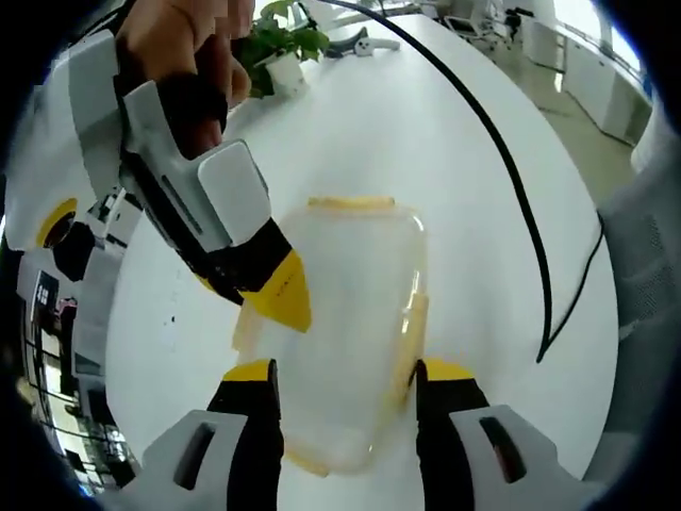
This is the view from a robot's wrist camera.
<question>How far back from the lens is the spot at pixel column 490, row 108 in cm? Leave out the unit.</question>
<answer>23.8</answer>
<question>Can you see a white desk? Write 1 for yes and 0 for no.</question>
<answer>1</answer>
